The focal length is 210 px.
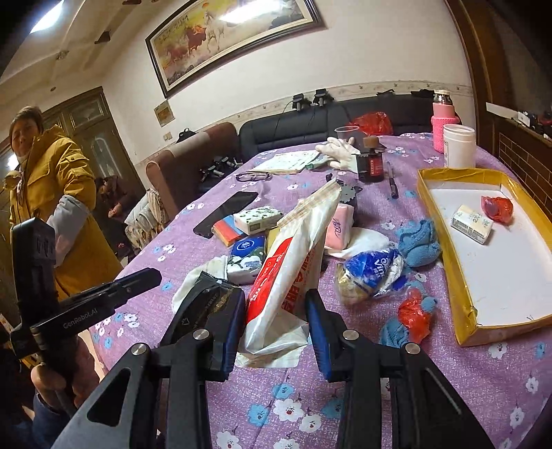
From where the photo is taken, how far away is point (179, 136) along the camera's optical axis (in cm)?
209.2

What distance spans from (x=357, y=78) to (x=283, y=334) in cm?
187.4

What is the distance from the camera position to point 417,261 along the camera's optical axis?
199mm

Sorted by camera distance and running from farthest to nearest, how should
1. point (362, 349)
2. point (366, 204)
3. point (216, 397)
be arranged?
point (366, 204) > point (216, 397) > point (362, 349)

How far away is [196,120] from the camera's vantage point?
2013mm

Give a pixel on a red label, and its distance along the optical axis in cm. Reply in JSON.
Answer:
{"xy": [269, 280], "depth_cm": 10.5}

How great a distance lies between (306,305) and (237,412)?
0.136m

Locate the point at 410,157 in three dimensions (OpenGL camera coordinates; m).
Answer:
(0.368, 0.217, -0.450)

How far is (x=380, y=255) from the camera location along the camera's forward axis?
207 mm

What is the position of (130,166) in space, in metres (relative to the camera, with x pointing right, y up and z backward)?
(-2.273, 1.156, -2.706)

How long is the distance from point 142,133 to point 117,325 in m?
3.142

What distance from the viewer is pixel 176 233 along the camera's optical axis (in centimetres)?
47.6

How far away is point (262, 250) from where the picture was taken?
0.298 m

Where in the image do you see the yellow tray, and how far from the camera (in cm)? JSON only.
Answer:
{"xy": [445, 238], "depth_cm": 18.5}

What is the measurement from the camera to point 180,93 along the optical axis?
1818mm

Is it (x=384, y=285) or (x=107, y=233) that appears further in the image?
(x=107, y=233)

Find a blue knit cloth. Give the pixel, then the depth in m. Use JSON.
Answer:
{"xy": [419, 242], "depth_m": 0.198}

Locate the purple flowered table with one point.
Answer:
(469, 374)

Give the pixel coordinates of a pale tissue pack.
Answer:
[471, 224]

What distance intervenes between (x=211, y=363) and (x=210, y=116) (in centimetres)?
239.4

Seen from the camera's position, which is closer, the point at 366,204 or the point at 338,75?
the point at 366,204

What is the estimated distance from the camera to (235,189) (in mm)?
598
